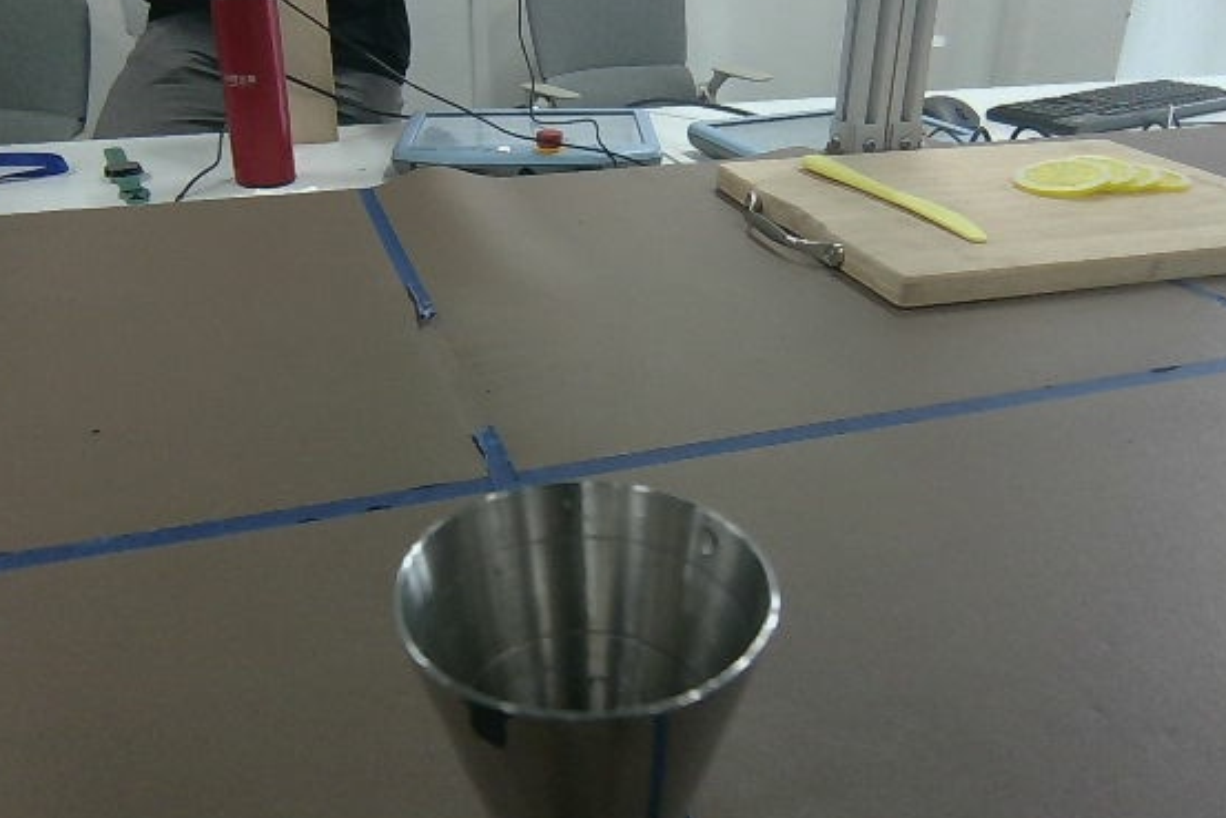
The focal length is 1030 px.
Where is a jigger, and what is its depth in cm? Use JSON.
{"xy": [586, 621], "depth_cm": 15.0}
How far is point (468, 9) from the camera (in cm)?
254.9
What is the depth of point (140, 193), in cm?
106.5
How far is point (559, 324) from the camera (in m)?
0.506
